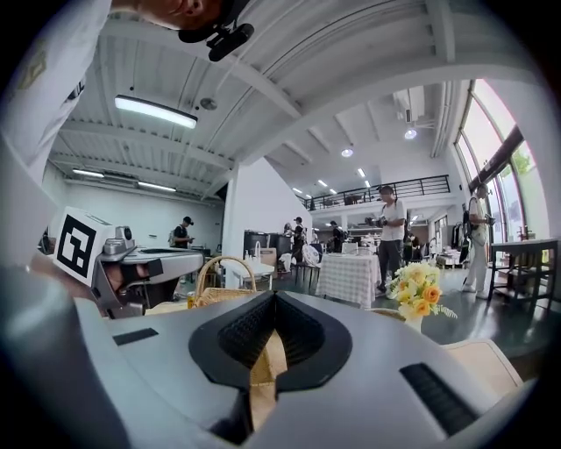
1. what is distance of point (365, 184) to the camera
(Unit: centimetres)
about 521.6 centimetres
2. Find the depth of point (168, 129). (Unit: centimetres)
about 161.4 centimetres
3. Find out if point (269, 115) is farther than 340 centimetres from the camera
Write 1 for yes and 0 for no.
0
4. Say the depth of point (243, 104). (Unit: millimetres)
about 1388 millimetres
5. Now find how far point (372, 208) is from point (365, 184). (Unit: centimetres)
about 117.9 centimetres
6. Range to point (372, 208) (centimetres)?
about 485.6 centimetres
